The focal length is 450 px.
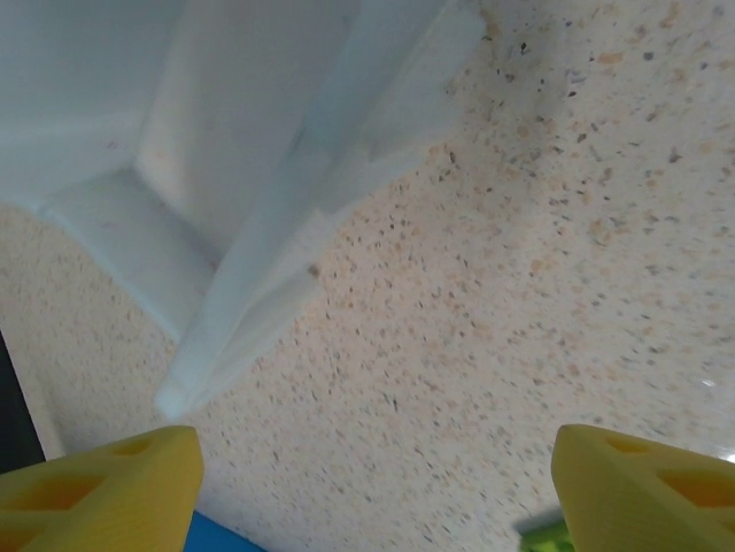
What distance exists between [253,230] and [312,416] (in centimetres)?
16.1

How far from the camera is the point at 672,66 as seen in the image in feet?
0.37

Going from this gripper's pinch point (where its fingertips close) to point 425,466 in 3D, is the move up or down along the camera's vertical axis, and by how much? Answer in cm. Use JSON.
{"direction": "down", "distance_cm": 5.3}

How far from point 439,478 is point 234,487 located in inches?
6.36

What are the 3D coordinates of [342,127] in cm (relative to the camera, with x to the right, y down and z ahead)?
(-0.5, -2.6, 7.7)

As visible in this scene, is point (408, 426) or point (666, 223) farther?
point (408, 426)

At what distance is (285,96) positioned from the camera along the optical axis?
16.5 centimetres

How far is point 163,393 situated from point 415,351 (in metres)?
0.10

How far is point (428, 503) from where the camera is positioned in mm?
221

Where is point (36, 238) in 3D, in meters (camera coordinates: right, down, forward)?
(-0.216, -0.027, 0.288)

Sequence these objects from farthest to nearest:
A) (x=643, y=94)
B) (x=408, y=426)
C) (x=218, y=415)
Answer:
(x=218, y=415) → (x=408, y=426) → (x=643, y=94)

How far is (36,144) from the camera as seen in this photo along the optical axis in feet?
0.55

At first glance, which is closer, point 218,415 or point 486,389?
point 486,389

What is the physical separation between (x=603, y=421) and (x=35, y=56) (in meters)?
0.23

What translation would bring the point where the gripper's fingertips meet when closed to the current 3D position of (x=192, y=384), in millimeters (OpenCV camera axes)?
(-52, -5, 34)

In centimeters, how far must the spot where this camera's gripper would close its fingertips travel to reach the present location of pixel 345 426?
13.9

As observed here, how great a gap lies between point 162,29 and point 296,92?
6.2 centimetres

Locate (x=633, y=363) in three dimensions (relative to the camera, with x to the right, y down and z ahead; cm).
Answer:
(8.7, 2.8, 14.8)

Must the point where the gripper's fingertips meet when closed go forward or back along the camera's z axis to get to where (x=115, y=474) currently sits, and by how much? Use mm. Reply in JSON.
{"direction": "back", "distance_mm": 24}

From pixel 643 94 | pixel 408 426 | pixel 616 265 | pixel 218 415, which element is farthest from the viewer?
pixel 218 415

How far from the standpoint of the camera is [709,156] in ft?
0.38

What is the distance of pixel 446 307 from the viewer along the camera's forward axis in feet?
0.56

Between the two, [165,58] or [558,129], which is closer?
[558,129]

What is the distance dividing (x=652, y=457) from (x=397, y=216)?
0.366ft

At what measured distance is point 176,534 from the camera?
0.273 feet

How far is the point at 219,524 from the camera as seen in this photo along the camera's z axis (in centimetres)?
33.9

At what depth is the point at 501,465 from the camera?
19.1cm
